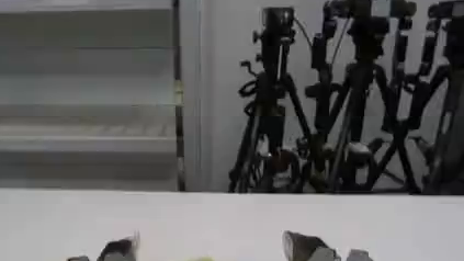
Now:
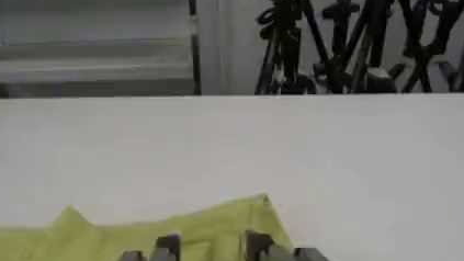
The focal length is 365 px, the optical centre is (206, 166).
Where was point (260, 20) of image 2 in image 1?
[242, 91]
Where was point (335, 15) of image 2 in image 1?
[317, 95]
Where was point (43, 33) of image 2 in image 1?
[17, 95]
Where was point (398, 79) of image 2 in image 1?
[377, 152]
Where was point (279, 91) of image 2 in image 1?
[262, 166]
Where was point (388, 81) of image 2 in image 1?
[368, 155]
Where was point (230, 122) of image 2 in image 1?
[228, 233]
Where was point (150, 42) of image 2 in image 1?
[130, 109]
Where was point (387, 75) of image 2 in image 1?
[368, 149]
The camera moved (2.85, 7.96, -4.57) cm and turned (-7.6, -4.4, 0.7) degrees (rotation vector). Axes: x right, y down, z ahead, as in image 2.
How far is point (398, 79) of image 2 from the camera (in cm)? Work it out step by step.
Same point in image 1: (377, 152)
Lens distortion: small
Without the rotation = (377, 152) rotated by (7.6, 4.4, -0.7) degrees = (415, 99)
Shift in y = 99 - 79 = 20 px
Pixels from centre = 99 - 166 = -67 px
Depth = (focal length * move down - pixels from centre * move ahead) / shift = (365 * 7.96 - (-67) * (-4.57)) / 20 = (2905.4 - 306.19) / 20 = 2599.21 / 20 = 130.0 cm
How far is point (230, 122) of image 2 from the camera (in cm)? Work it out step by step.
Same point in image 1: (228, 233)
Lens distortion: small
Without the rotation = (228, 233) rotated by (7.6, 4.4, -0.7) degrees = (256, 184)
Shift in y = 184 - 122 = 62 px
Pixels from centre = 184 - 166 = 18 px
Depth = (focal length * move down - pixels from centre * move ahead) / shift = (365 * 7.96 - 18 * (-4.57)) / 62 = (2905.4 - (-82.26)) / 62 = 2987.66 / 62 = 48.2 cm
